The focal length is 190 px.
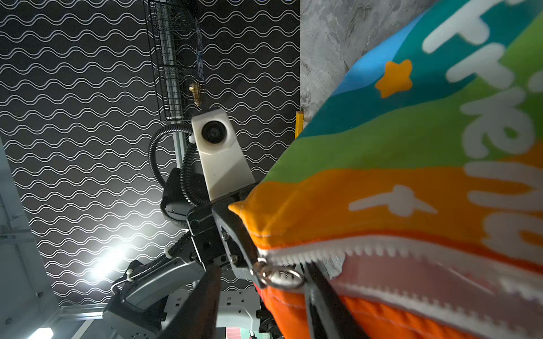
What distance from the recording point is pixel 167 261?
300mm

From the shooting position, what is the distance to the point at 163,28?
1.798ft

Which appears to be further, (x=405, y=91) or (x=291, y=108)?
(x=291, y=108)

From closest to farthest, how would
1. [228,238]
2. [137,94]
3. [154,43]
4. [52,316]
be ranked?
[228,238]
[154,43]
[137,94]
[52,316]

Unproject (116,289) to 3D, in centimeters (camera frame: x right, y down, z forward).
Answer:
(-25.5, 20.5, 33.4)

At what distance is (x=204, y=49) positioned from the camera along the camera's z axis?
0.585m

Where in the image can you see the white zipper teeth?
[367, 249]

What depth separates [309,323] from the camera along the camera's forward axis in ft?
0.280

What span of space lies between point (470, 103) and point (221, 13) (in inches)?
26.04

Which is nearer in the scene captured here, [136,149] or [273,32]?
[273,32]

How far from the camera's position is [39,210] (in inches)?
25.30

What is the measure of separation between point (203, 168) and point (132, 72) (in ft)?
1.962

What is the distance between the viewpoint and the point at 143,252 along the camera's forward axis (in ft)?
2.293

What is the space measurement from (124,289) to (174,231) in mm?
377

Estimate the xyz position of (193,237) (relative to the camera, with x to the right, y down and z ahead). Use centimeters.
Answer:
(-6.2, 6.2, 17.3)

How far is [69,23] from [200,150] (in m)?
0.740

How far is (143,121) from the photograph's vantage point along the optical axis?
611 mm
